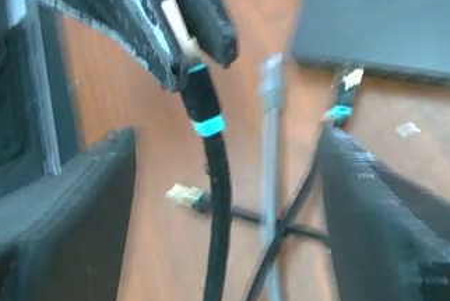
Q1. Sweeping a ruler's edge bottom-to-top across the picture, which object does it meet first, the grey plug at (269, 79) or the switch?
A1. The grey plug.

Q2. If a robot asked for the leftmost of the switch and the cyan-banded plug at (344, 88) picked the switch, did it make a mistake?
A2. Yes.

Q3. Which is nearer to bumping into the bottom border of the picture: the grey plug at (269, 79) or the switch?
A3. The grey plug.

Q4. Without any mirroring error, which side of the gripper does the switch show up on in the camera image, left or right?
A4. Right.

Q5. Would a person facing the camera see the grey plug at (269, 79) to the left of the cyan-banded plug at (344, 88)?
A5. No.

